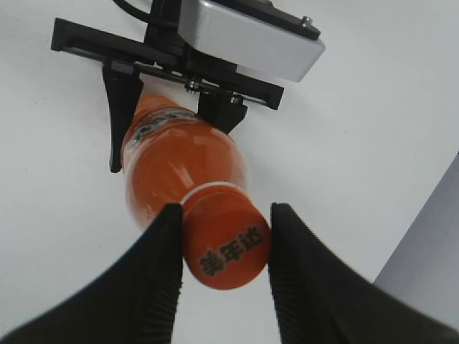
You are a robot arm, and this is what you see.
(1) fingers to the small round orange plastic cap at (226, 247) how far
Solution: 0.012 m
